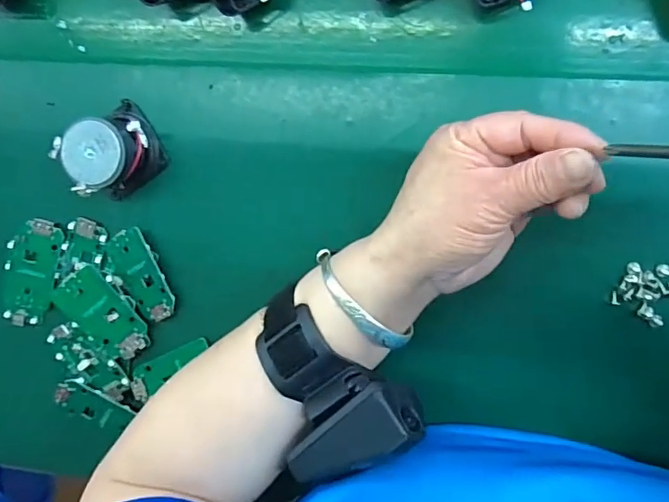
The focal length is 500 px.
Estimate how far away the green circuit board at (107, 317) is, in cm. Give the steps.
Edges: (64, 278), (141, 351)
Real size ≈ 7.1 cm
Size in the image = √((141 - 64)² + (351 - 278)²) = 106 px
Distance = focal length × real size / size in the image = 500 × 7.1 / 106 = 33.5 cm
